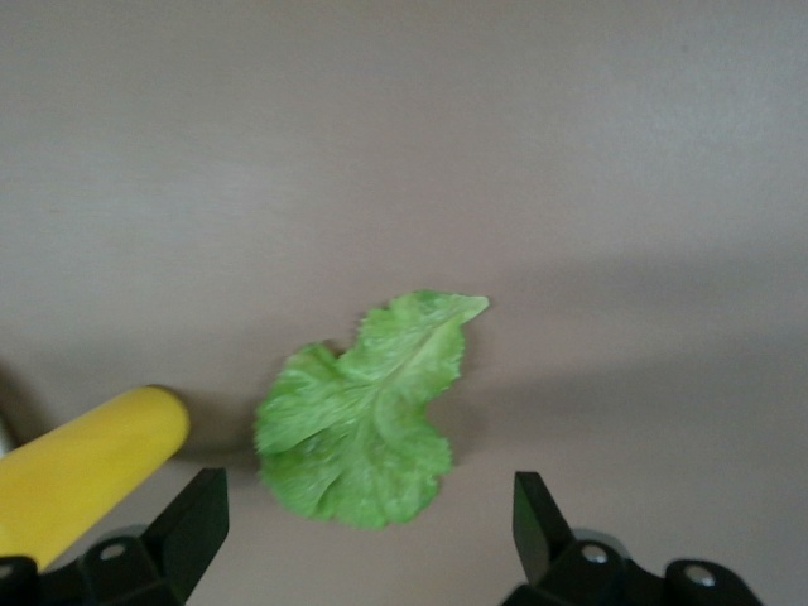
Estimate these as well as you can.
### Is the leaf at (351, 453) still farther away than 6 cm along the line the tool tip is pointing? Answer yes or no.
yes

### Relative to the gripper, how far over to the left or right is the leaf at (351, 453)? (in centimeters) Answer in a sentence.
Taken left-right from the claw, the leaf at (351, 453) is located 2.2 cm to the left.

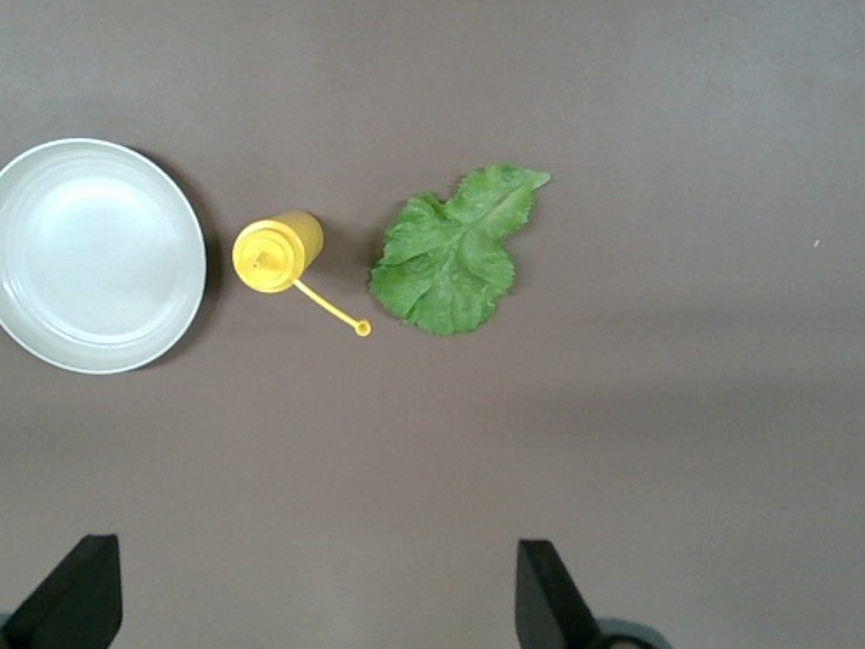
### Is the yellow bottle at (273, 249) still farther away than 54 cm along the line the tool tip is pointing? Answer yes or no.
no

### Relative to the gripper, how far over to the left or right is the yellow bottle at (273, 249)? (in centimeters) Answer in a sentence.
Taken left-right from the claw, the yellow bottle at (273, 249) is located 4.9 cm to the left.

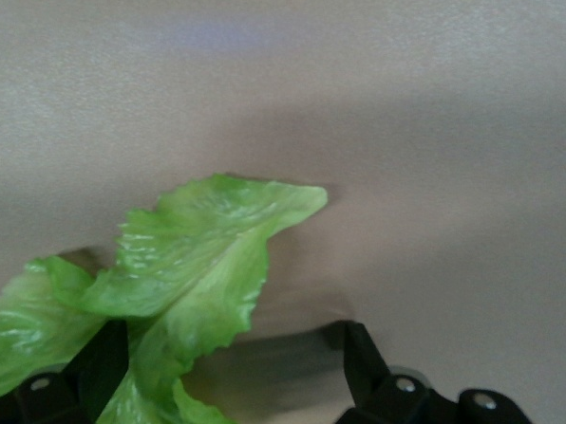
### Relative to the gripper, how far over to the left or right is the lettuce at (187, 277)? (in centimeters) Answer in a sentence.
Taken left-right from the claw, the lettuce at (187, 277) is located 1.7 cm to the left.

